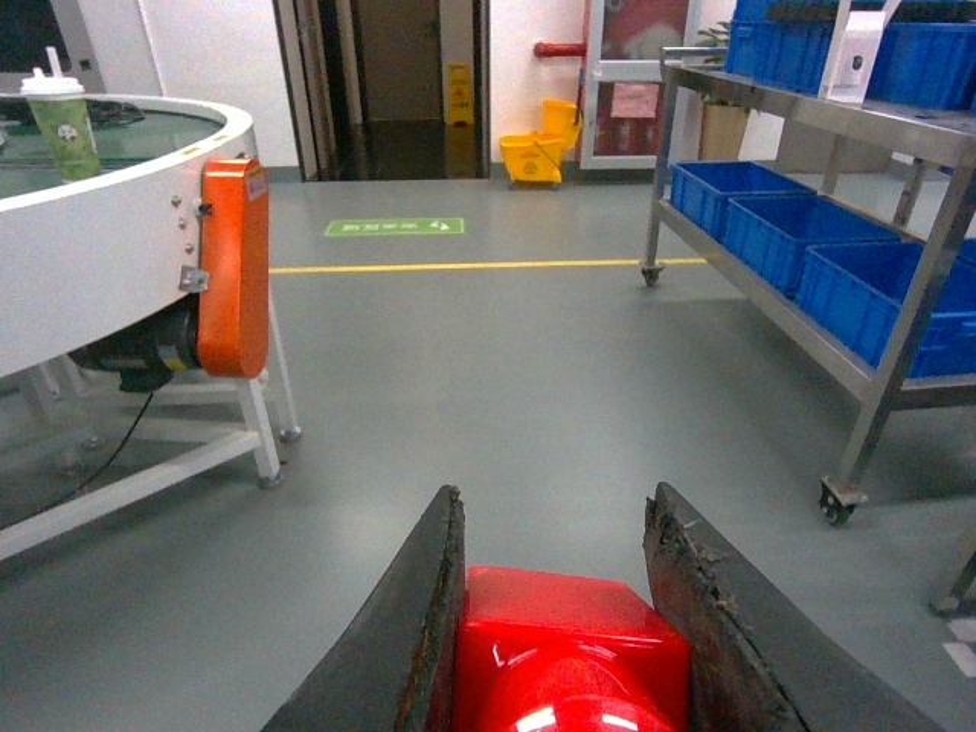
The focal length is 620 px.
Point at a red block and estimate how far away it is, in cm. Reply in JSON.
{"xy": [565, 647], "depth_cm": 7.7}
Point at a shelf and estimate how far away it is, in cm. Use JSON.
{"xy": [906, 305], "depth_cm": 120.8}
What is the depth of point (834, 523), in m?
1.492
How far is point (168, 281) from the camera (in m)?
1.132
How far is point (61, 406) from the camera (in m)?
1.590
